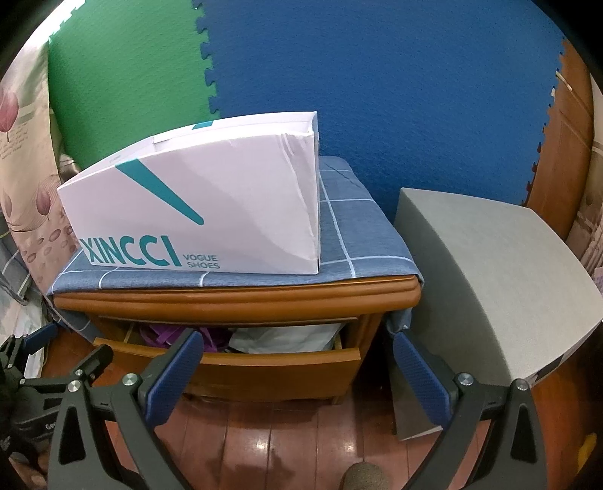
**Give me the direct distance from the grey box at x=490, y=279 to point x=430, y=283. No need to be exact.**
10 centimetres

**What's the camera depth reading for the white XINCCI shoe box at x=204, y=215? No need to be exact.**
16 centimetres

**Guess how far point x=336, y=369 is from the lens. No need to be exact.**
24 centimetres

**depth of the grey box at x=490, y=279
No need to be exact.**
21 centimetres

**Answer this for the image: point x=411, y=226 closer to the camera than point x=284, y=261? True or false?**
false

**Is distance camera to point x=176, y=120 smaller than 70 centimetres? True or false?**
true

